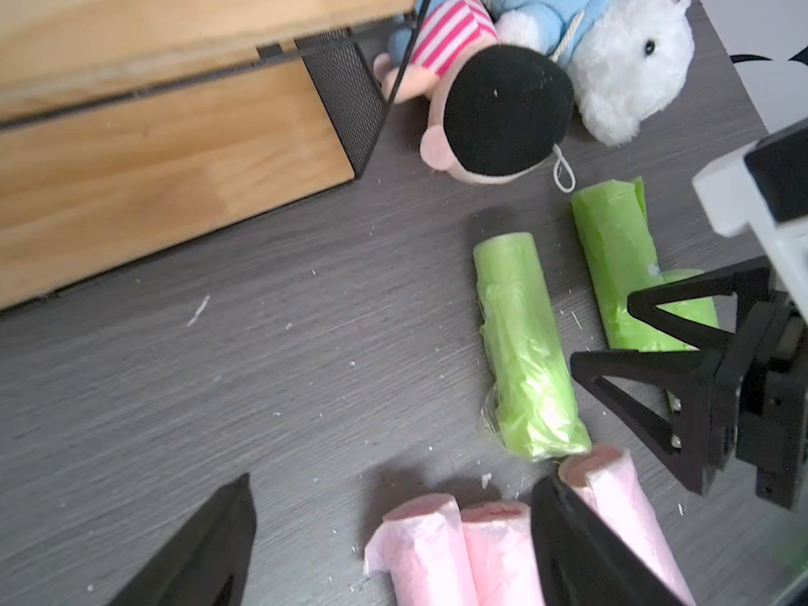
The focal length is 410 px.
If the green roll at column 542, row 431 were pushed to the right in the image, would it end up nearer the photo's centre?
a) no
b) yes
a) no
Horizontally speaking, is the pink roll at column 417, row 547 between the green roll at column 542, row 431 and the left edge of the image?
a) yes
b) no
a) yes
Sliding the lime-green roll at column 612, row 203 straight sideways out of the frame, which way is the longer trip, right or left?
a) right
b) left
b) left
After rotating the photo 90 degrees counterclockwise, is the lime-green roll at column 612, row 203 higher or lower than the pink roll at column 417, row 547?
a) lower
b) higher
b) higher
